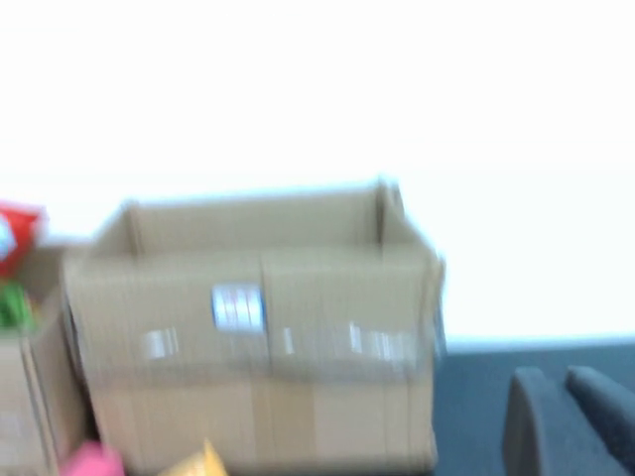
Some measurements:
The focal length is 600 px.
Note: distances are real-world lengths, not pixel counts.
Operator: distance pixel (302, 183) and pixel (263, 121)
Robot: ~7.8 centimetres
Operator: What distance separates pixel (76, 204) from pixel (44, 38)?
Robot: ~16.9 centimetres
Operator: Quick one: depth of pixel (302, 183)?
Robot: ~65.4 centimetres
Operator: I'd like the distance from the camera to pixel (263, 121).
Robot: ~62.9 centimetres
